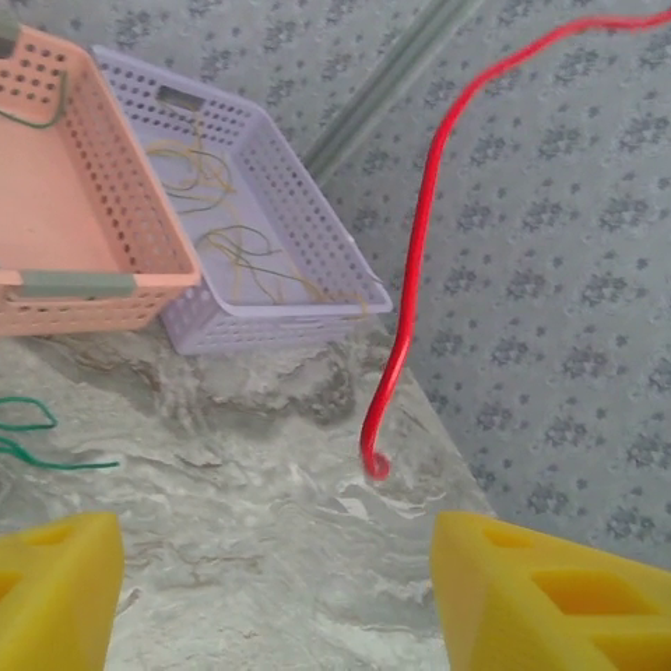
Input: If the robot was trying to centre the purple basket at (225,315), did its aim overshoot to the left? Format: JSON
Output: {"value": "no"}
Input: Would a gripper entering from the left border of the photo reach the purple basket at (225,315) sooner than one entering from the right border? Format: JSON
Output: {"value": "yes"}
